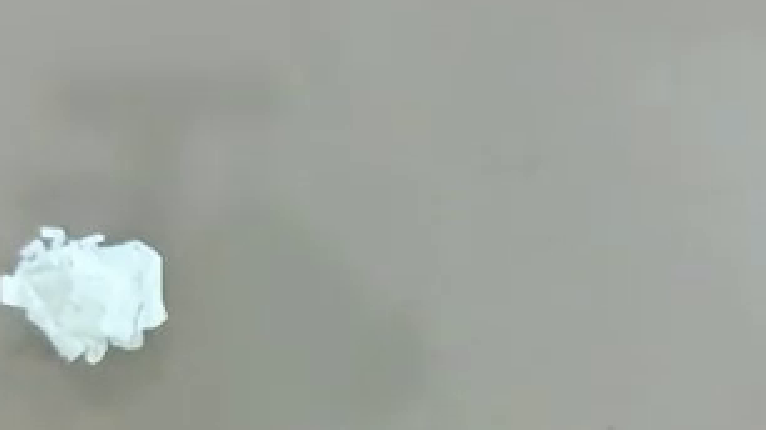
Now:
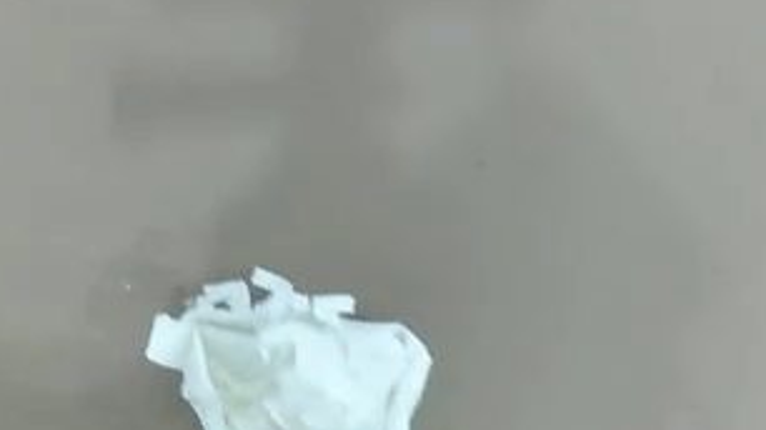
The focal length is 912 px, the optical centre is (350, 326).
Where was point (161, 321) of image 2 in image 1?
[4, 280]
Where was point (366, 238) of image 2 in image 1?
[103, 203]
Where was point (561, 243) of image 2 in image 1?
[213, 168]
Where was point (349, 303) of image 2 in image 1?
[100, 238]
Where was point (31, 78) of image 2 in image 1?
out of view
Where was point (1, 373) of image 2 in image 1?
out of view
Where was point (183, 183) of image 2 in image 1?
out of view
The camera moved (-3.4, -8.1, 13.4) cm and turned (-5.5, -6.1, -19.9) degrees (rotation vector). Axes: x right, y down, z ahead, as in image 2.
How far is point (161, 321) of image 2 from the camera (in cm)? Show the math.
Same point in image 1: (4, 280)
Lens distortion: too large to triangulate
Depth ≈ 17.7 cm
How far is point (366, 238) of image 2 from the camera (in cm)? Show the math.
Same point in image 1: (103, 203)
Lens distortion: too large to triangulate
Depth ≈ 19.4 cm
